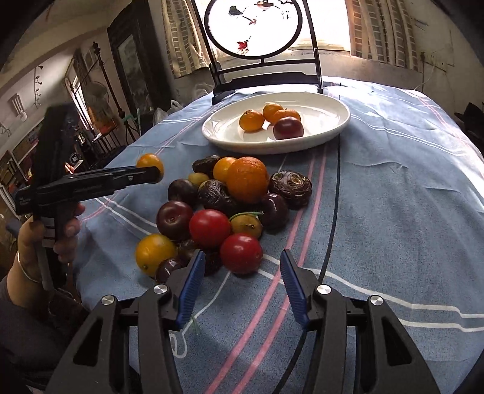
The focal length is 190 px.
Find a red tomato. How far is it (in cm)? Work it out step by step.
Location: (241, 252)
Edge pixels: (220, 247), (261, 260)
Size in pixels = √((261 - 220)² + (260 - 247)²) = 43 px
Real size ≈ 3.0 cm
Distance from the camera = focal length × real size / size in pixels = 190 × 3.0 / 43 = 13.3 cm
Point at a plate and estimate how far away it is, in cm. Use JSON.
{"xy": [325, 116], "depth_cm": 28.3}
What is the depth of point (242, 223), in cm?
14.9
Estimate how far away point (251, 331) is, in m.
0.099
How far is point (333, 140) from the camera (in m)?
0.241
